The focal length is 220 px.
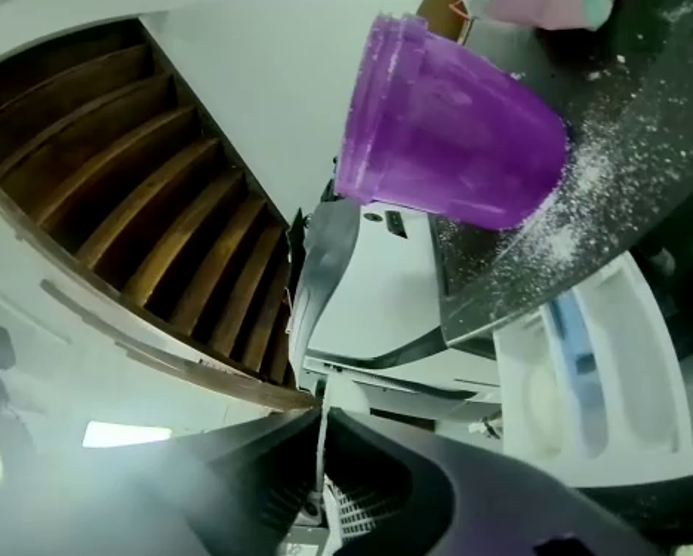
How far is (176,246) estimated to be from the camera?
3.176 feet

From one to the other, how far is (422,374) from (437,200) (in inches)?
20.44

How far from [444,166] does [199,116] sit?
1748 mm

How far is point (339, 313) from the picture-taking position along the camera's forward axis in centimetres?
49.8

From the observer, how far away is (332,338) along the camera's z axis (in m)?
0.54

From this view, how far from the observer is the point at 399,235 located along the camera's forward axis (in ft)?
1.85

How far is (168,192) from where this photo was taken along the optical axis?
94.6cm

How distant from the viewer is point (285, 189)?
1.61 meters

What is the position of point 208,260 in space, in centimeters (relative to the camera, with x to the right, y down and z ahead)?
(-83.6, -12.0, 121.8)

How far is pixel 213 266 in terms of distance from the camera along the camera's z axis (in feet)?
3.97

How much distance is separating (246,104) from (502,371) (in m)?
1.73

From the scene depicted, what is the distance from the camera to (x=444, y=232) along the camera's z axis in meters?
0.32

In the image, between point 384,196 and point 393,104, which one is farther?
point 384,196

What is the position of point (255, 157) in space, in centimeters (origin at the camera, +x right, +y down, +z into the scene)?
(-62.7, -85.9, 142.0)

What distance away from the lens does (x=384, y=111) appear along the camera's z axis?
12.5 cm

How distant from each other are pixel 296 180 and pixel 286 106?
20.02 inches

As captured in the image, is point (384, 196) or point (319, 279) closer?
point (384, 196)

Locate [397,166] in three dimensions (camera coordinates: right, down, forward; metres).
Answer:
(0.038, -0.082, 0.157)

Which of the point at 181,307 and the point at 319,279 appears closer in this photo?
the point at 319,279

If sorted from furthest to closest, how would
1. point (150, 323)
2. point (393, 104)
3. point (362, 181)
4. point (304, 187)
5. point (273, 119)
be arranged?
1. point (304, 187)
2. point (273, 119)
3. point (150, 323)
4. point (362, 181)
5. point (393, 104)

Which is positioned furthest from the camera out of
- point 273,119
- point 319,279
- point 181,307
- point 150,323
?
point 273,119

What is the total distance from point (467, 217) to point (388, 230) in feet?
1.24

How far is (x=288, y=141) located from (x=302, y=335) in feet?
4.41
